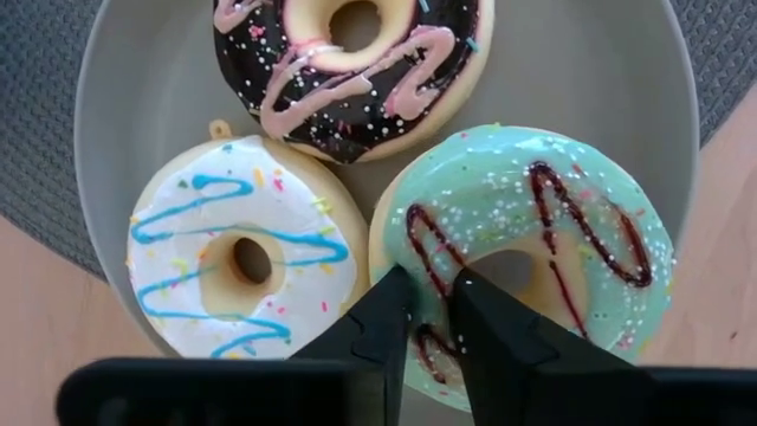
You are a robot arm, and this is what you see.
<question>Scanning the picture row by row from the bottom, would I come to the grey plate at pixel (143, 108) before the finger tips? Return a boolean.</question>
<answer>False</answer>
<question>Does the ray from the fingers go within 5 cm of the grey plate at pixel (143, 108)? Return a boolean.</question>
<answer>False</answer>
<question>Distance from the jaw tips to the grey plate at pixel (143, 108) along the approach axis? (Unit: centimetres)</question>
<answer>3.8</answer>
